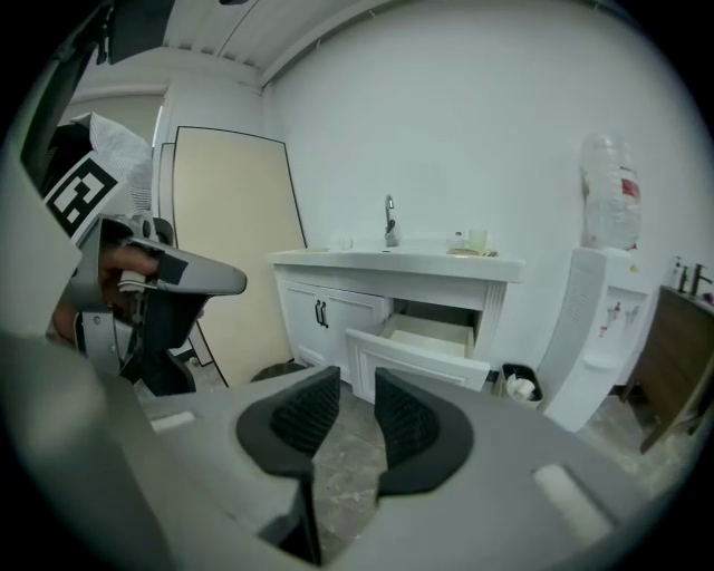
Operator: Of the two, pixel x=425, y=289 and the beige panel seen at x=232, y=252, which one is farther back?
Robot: beige panel seen at x=232, y=252
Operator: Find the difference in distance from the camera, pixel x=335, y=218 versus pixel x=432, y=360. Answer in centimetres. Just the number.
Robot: 82.9
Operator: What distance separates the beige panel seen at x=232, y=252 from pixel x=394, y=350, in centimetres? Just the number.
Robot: 106.7
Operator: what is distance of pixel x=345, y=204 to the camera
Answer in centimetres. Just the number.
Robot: 102.7
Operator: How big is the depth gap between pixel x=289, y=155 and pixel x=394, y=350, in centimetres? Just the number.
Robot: 85.8
